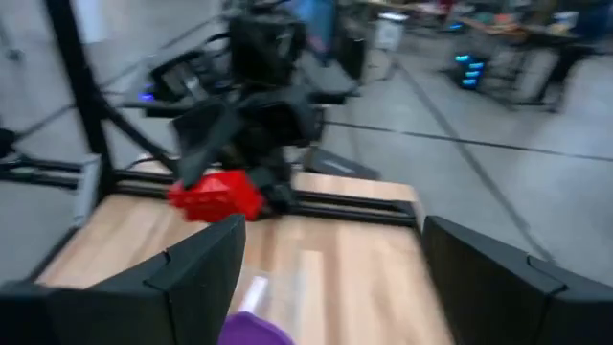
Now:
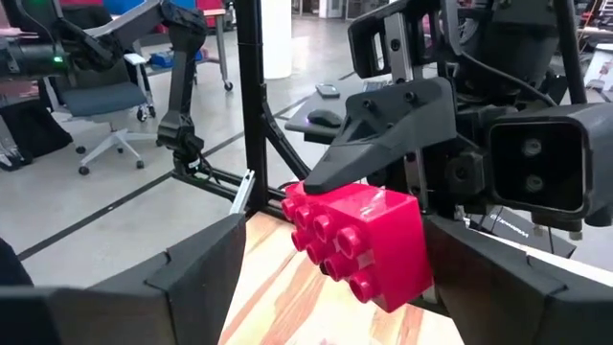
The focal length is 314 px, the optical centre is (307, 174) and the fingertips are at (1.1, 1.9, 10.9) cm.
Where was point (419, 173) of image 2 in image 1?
[234, 149]
